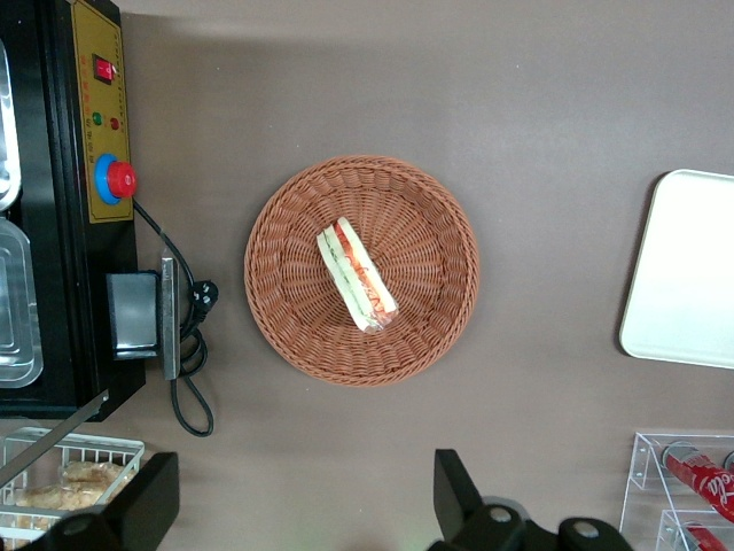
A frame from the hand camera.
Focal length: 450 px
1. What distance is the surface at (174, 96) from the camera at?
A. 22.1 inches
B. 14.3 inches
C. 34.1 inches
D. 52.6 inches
A
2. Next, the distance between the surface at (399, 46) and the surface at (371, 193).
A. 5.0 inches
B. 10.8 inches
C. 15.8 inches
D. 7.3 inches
D
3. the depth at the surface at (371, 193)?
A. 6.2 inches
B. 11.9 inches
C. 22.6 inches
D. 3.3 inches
C
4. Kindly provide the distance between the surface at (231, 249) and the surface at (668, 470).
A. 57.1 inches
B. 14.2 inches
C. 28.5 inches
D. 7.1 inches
C
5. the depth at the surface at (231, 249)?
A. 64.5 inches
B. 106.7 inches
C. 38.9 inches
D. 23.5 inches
D
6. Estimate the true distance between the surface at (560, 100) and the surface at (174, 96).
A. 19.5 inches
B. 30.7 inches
A
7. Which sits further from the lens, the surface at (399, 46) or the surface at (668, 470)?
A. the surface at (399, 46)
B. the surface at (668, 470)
B
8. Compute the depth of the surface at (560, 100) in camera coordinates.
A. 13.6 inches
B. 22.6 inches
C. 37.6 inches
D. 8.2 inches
B
